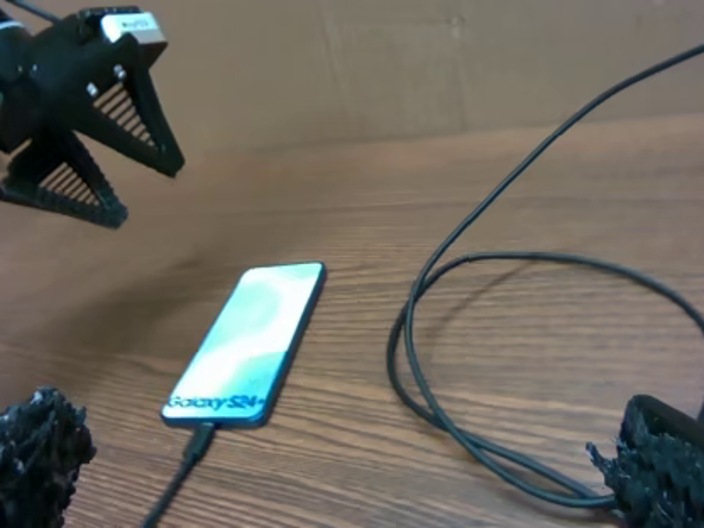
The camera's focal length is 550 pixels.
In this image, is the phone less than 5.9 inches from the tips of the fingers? No.
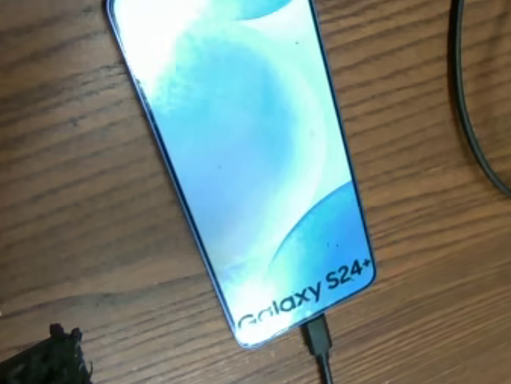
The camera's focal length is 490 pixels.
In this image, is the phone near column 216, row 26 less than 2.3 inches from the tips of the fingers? No.
